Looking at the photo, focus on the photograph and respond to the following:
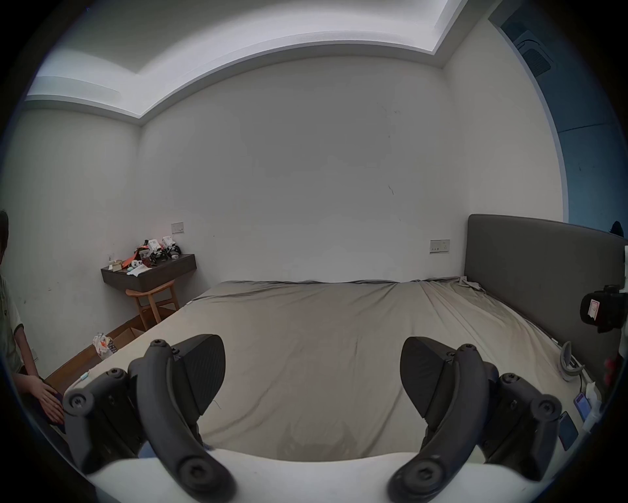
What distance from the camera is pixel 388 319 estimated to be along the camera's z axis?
0.799 meters

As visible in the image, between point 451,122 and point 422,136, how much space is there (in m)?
0.340

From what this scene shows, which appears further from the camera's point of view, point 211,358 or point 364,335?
point 364,335

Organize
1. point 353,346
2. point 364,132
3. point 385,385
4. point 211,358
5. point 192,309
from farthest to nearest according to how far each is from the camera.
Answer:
point 364,132 → point 192,309 → point 353,346 → point 385,385 → point 211,358

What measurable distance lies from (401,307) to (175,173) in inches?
80.41

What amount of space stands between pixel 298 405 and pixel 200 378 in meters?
0.491

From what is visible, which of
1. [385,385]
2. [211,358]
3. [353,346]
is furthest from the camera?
[353,346]

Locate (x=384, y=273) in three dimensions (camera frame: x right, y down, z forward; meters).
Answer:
(0.507, 0.155, 1.272)

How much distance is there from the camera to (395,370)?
493 mm

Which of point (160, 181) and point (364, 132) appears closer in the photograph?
point (364, 132)

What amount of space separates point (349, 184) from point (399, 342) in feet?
3.203

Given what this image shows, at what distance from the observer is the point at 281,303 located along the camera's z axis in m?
1.037

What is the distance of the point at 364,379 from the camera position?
477mm

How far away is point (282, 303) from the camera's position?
1028 mm

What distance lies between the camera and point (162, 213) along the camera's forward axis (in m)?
1.392

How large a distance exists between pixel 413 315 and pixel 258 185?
4.156 feet

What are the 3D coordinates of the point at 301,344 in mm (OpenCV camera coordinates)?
(-52, 362, 679)

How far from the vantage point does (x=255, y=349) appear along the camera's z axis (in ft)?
2.096

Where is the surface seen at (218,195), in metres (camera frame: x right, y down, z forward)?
(-0.755, -0.446, 1.292)

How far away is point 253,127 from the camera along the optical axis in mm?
1149

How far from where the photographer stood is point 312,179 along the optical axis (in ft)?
3.912

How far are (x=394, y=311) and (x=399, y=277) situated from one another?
1.545 ft

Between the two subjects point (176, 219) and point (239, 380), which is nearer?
point (239, 380)
